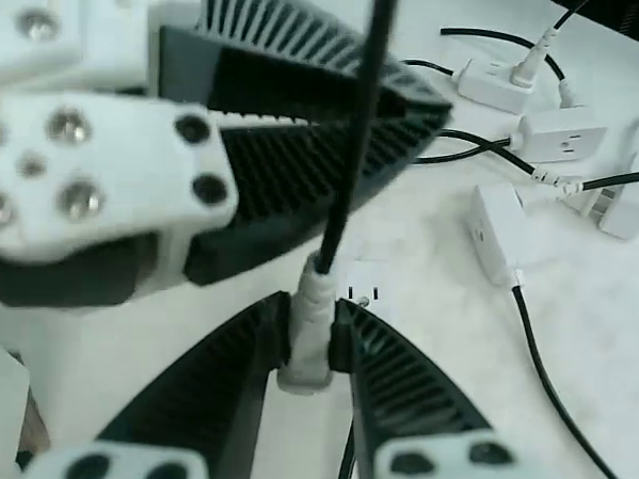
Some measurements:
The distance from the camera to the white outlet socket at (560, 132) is 28.8 cm.
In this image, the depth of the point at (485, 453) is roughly 7.5 cm.
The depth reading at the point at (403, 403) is 9.1 cm.
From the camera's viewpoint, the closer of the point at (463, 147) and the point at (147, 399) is the point at (147, 399).
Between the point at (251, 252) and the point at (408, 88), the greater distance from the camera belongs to the point at (408, 88).
